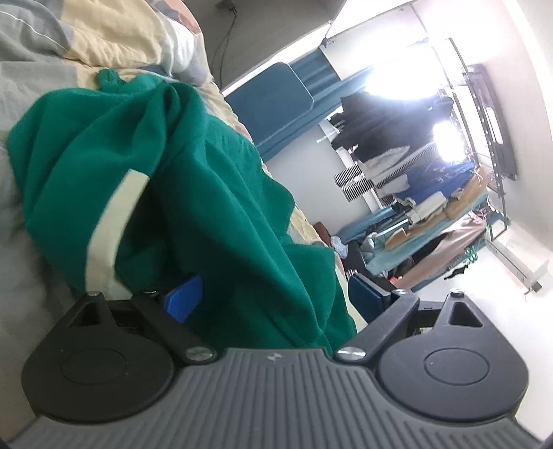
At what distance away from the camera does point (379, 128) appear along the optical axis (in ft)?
5.090

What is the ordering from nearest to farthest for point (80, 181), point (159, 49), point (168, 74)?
point (80, 181), point (159, 49), point (168, 74)

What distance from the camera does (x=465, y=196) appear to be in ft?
5.300

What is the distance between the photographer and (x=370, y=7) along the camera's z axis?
1.233 meters

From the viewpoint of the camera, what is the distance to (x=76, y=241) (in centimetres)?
9.7

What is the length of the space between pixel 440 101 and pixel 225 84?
1.524 metres

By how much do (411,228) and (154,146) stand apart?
209.5 cm

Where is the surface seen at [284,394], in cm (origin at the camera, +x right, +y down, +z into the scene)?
(0.2, 3.8, 4.7)

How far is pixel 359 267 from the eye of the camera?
7.638ft

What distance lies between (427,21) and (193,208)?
301.1 cm

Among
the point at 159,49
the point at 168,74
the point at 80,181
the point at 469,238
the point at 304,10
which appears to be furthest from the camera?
the point at 469,238

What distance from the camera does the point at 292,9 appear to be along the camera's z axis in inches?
49.63

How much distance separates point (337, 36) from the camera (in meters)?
2.056

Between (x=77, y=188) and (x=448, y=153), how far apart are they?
240.8 centimetres

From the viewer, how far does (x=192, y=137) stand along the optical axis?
0.398ft

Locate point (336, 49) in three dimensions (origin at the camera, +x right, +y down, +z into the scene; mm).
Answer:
(581, -1647, 2116)

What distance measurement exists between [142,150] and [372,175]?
7.112 feet

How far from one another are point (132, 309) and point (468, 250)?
2.449 metres

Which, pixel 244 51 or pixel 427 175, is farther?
pixel 427 175

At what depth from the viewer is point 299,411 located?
4.2 centimetres

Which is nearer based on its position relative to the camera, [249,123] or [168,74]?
[168,74]

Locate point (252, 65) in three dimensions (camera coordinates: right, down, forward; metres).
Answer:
(-0.155, -0.956, 1.438)

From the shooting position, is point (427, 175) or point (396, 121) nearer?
point (396, 121)
